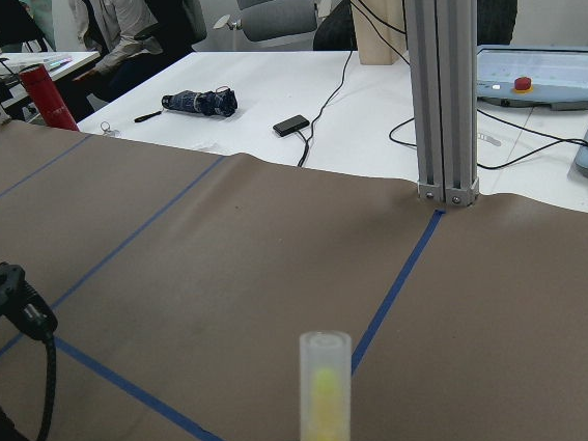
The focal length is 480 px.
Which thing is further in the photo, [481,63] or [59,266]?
[481,63]

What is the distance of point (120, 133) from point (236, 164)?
0.645 metres

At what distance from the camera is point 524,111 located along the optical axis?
91.2 cm

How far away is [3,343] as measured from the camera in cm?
58.8

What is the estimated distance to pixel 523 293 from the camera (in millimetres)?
472

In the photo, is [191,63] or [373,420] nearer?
[373,420]

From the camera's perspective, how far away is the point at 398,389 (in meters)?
0.425

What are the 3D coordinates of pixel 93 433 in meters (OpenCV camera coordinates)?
(-0.193, 0.206, 0.461)

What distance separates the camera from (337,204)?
648mm

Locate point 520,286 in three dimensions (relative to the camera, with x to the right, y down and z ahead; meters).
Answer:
(0.223, 0.066, 0.479)

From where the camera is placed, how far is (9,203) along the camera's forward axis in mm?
882

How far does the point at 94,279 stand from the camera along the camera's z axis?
64.8cm

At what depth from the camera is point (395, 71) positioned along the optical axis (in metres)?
1.193

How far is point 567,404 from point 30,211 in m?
0.839

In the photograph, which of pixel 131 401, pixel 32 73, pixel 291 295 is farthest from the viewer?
pixel 32 73

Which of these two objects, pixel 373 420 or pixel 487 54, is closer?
pixel 373 420

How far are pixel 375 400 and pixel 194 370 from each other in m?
0.187

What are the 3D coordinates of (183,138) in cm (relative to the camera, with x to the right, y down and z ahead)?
(-27.4, -20.3, 117.4)

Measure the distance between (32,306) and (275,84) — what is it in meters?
1.075

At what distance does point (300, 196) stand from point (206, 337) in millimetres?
251

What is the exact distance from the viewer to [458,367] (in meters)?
0.428

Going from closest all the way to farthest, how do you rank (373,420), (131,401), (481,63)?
1. (373,420)
2. (131,401)
3. (481,63)

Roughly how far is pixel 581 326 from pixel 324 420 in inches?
14.93
